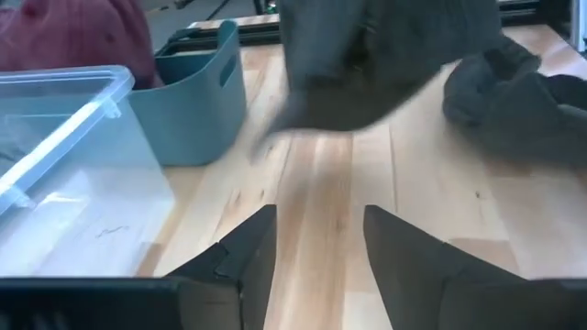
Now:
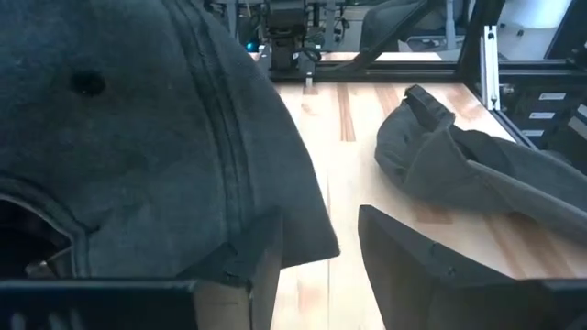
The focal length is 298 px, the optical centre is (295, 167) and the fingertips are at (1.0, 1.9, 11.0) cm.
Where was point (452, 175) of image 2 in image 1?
[540, 124]
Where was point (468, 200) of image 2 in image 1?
[556, 151]
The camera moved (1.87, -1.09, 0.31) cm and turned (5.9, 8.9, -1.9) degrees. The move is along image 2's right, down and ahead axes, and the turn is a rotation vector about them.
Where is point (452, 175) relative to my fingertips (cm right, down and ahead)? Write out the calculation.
Same point in image 1: (540, 124)
Lens distortion: small, but the point shifts too little to triangulate reliably
Depth by eye ≈ 28.2 cm
Right of the camera ≈ 15.0 cm
Down from the camera ≈ 0.7 cm
Offset = (right, down, depth) − fingertips = (15.0, 0.7, 28.2) − (1.0, 1.9, 11.0) = (14.0, -1.2, 17.2) cm
Between the fingers? no
